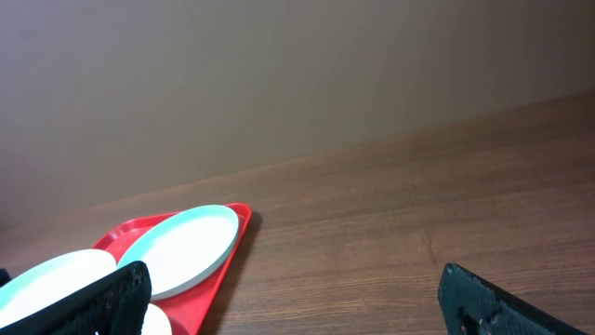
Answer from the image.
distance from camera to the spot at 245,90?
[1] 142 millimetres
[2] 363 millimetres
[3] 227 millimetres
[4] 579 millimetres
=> [4] 579 millimetres
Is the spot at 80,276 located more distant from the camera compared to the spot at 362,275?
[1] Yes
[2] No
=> [1] Yes
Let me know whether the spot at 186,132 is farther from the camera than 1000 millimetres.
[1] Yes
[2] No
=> [2] No
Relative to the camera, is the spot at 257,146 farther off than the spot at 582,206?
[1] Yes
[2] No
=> [1] Yes
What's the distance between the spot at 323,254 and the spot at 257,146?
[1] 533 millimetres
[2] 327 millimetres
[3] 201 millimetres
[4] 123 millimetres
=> [2] 327 millimetres
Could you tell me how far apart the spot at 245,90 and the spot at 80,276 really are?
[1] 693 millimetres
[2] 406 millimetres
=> [2] 406 millimetres
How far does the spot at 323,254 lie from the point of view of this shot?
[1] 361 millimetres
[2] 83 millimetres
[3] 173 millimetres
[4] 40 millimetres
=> [1] 361 millimetres
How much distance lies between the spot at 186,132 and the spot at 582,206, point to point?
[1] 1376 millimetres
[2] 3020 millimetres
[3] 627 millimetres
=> [3] 627 millimetres
